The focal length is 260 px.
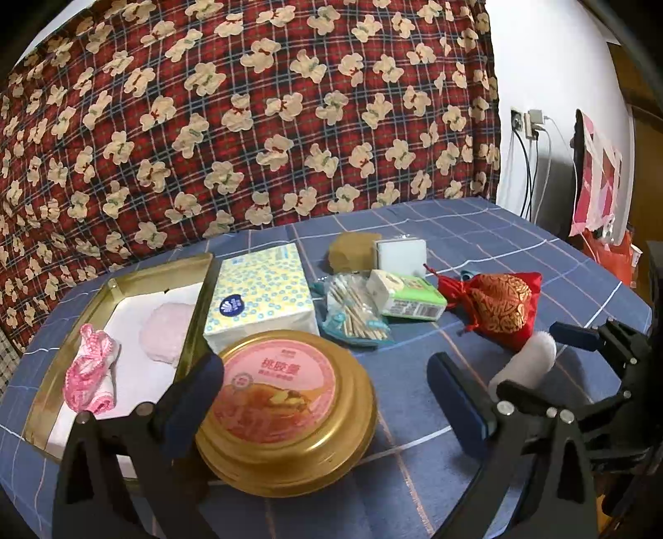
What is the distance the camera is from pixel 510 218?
0.459 meters

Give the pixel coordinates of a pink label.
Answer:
(286, 411)

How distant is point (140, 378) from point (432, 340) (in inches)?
11.34

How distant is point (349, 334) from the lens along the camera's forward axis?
21.2 cm

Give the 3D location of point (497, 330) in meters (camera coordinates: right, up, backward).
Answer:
(0.161, -0.044, -0.193)

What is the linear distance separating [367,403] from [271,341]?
7.5 centimetres

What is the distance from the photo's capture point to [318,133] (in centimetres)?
44.2

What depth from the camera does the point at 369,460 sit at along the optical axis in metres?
0.132

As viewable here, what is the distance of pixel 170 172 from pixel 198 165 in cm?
5.9

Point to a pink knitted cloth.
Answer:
(89, 375)

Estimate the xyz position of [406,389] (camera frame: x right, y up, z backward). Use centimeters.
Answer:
(6.3, -8.2, -17.5)

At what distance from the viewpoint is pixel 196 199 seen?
1.423ft

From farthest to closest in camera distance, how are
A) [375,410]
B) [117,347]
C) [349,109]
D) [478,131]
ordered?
[478,131] > [349,109] > [117,347] > [375,410]

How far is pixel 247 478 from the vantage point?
9.6 centimetres

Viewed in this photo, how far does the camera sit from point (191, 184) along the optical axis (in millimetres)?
415

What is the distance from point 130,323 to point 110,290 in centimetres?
8.2

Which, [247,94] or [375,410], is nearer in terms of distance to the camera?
[375,410]

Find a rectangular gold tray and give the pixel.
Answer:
[199,286]

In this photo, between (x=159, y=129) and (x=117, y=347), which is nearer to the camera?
(x=117, y=347)

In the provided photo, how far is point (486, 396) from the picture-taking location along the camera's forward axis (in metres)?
0.070
